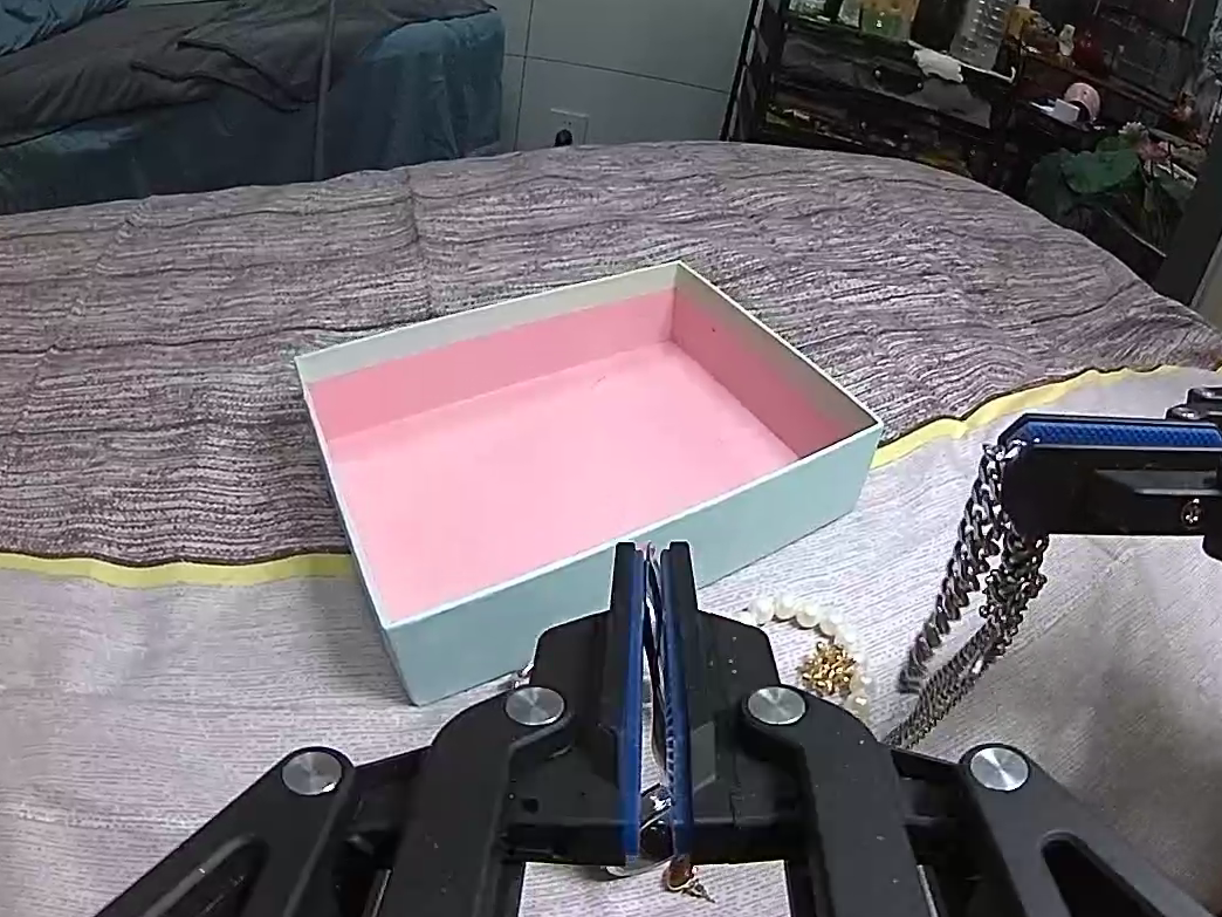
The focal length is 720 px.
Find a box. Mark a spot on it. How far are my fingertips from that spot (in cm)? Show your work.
Where the fingertips would meet: pixel (643, 564), depth ≈ 13.1 cm
Box: pixel (501, 442), depth ≈ 32.0 cm
Ahead = object depth − fingertip depth = 32.0 − 13.1 = 18.9 cm
Right of the fingertips ≈ -6.4 cm
Down from the fingertips ≈ -0.6 cm
Total distance = √(ahead² + right² + down²) = √(18.9² + (-6.4)² + (-0.6)²) = 20.0 cm
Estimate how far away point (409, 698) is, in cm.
21.1
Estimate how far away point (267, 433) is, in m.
0.307
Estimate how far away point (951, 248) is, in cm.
55.5
